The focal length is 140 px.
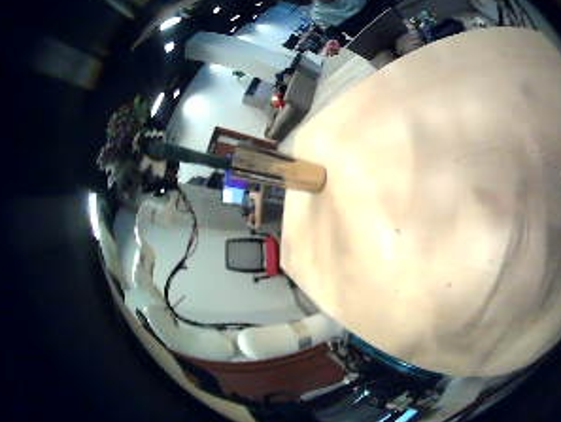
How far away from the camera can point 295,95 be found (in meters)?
2.161

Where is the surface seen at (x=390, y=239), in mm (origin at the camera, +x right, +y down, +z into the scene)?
(194, 62, 209)

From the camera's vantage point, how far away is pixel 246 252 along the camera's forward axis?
82.55 inches

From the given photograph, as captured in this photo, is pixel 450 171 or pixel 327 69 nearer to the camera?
pixel 450 171

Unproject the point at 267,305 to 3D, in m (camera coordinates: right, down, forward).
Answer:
(-0.306, 1.366, 2.014)

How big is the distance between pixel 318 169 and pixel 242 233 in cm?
266.6

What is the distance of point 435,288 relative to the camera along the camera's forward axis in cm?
11.7

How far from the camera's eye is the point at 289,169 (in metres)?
0.390

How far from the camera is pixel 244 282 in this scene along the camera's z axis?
220.9cm

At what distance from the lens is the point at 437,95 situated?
8.8 centimetres

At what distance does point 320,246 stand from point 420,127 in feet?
1.377

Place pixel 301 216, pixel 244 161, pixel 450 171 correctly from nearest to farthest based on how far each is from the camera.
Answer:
pixel 450 171, pixel 244 161, pixel 301 216

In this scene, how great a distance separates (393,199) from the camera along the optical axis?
203 mm

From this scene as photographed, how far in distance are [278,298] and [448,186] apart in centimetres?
249.9

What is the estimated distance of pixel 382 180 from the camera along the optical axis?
22.9cm

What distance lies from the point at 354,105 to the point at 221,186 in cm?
334.9

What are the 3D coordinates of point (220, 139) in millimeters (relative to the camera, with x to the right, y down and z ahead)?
(-1755, -1764, 3636)

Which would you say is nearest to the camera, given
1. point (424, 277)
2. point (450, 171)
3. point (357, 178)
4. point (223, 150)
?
point (450, 171)

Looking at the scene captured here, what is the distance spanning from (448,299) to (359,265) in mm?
197

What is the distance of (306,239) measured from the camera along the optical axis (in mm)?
525

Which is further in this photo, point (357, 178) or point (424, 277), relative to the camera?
point (357, 178)

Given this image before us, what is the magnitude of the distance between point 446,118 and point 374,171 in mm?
186

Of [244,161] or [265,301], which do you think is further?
[265,301]
